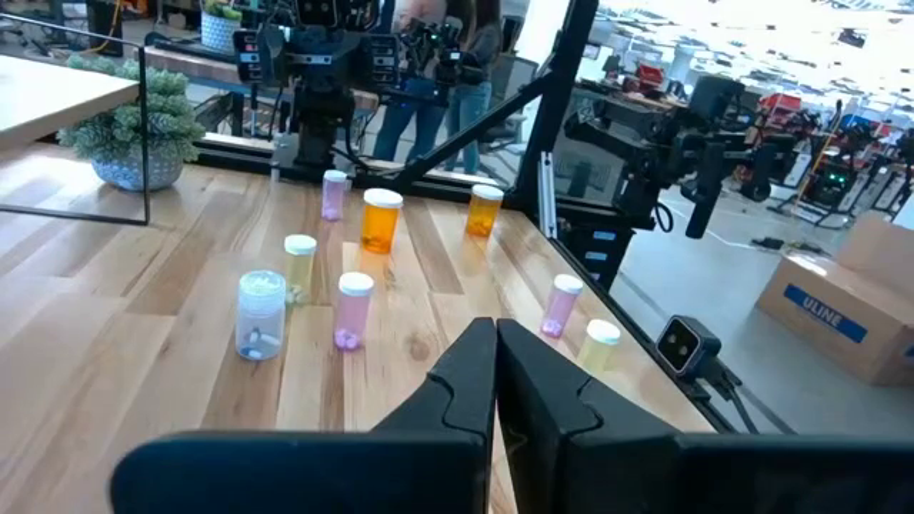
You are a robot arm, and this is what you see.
In the gripper's forward direction, the gap from the tips to the white cap at pixel 357,284 measures 24cm.
The gap from the gripper tips to the pink bottle at pixel 566,284 is around 37cm.
The side of the gripper that the white cap at pixel 357,284 is on is the left.
